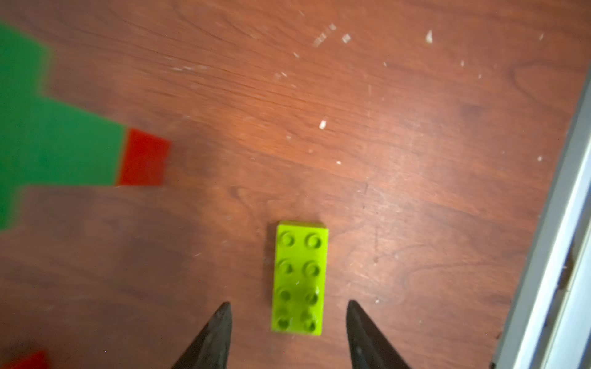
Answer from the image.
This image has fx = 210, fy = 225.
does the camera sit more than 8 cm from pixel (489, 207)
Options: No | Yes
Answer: Yes
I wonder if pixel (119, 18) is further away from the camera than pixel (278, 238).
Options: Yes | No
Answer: Yes
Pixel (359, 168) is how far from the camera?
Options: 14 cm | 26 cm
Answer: 14 cm
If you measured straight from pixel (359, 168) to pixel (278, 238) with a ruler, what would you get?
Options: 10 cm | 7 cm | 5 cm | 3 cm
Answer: 7 cm
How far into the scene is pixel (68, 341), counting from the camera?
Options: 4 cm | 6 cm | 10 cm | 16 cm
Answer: 16 cm
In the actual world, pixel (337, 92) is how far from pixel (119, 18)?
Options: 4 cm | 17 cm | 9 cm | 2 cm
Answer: 17 cm
